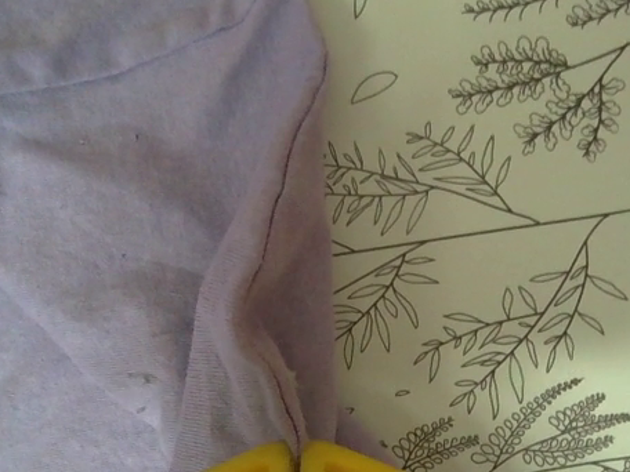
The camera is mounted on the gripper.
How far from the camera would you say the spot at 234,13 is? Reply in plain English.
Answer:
Along the camera's viewing axis, the spot at 234,13 is 4.8 in out.
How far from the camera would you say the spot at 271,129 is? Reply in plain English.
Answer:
Along the camera's viewing axis, the spot at 271,129 is 4.7 in out.
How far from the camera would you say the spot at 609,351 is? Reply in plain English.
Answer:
Along the camera's viewing axis, the spot at 609,351 is 4.6 in out.
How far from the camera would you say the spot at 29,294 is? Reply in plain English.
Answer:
Along the camera's viewing axis, the spot at 29,294 is 4.9 in out.
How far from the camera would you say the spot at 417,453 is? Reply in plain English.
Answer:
Along the camera's viewing axis, the spot at 417,453 is 4.7 in out.
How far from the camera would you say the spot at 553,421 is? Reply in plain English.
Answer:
Along the camera's viewing axis, the spot at 553,421 is 4.6 in out.
